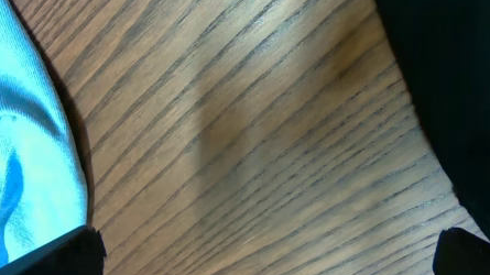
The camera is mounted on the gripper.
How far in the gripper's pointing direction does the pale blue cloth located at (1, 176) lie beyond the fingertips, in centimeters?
7.9 centimeters forward.
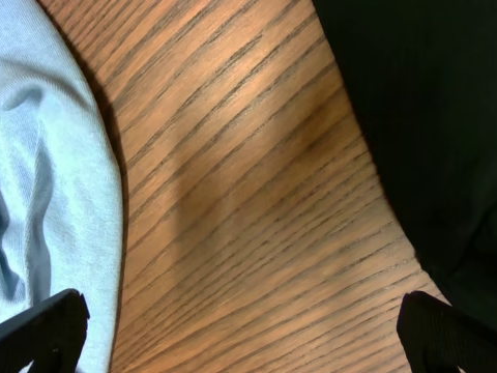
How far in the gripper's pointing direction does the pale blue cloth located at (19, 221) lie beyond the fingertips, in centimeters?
8.0 centimeters forward.
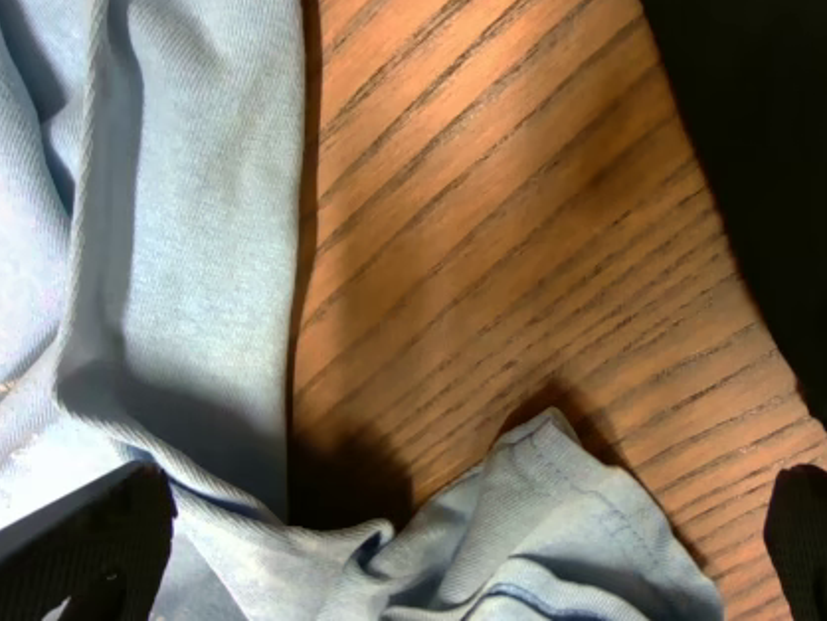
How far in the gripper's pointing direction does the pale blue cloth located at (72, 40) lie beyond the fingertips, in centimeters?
8.5 centimeters forward.
